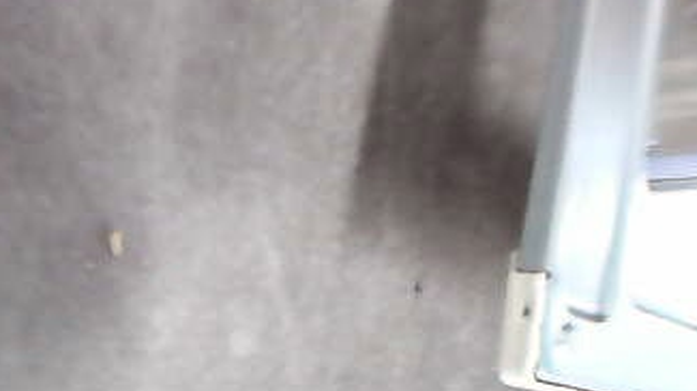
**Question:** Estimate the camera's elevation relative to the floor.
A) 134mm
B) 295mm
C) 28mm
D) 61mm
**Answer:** A

